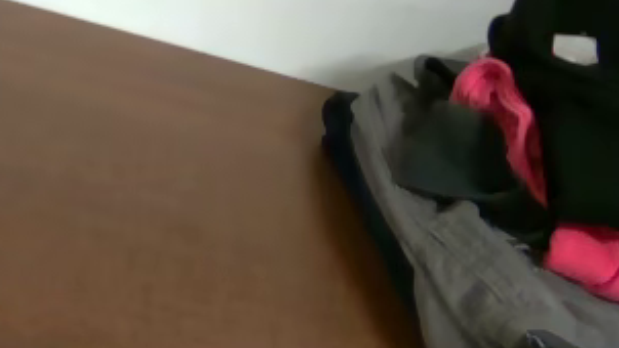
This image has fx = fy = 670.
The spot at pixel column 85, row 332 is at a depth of 0.303 m.
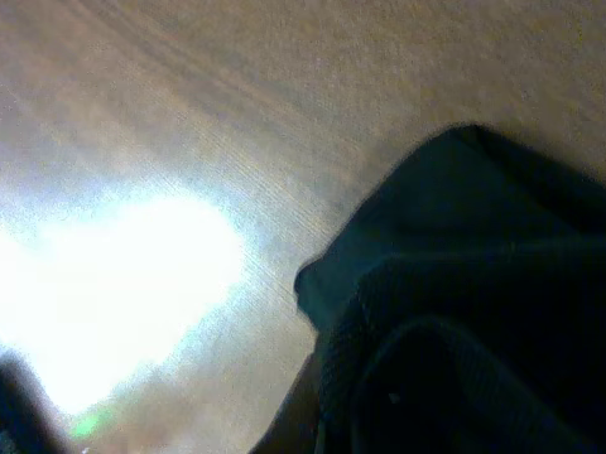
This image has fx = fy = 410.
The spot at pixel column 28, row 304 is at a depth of 0.378 m.
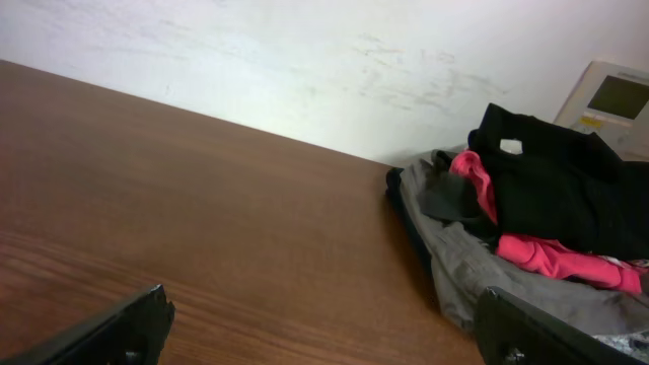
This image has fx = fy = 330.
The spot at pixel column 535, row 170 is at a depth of 0.342 m.
